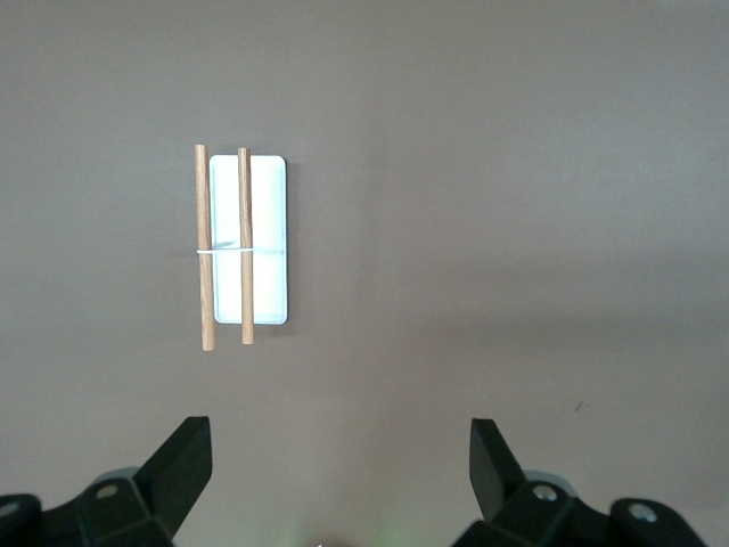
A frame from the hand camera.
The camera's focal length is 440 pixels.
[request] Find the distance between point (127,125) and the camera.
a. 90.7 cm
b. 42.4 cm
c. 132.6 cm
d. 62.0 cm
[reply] d.
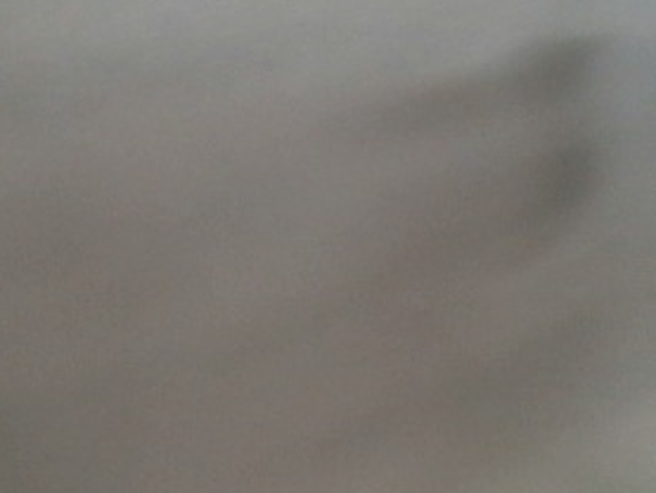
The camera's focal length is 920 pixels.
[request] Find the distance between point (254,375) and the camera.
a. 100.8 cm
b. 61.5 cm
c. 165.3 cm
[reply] b.
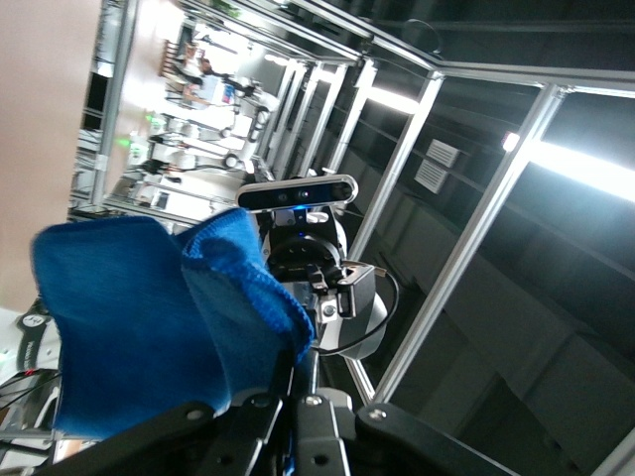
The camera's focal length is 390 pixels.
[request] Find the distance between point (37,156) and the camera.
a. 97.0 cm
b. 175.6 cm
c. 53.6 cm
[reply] a.
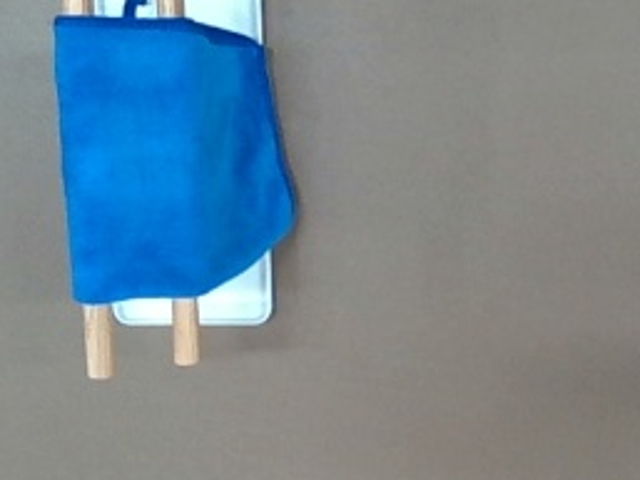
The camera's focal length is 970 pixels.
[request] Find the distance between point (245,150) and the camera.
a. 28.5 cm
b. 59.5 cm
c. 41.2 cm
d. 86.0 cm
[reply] b.
